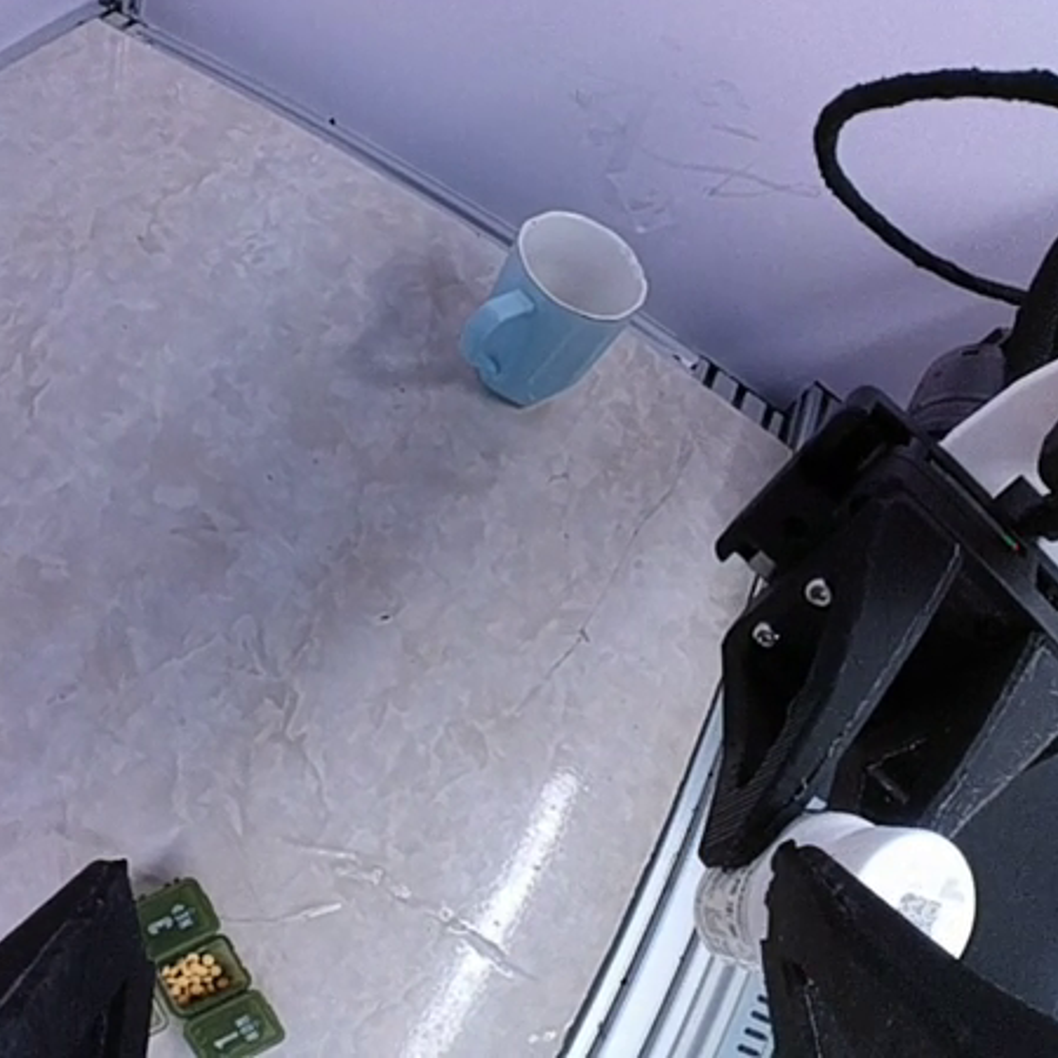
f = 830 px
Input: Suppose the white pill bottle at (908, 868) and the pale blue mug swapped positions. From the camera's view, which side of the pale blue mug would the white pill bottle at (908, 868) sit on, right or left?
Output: left
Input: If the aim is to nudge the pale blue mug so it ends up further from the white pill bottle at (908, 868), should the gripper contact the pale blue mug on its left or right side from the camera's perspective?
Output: right
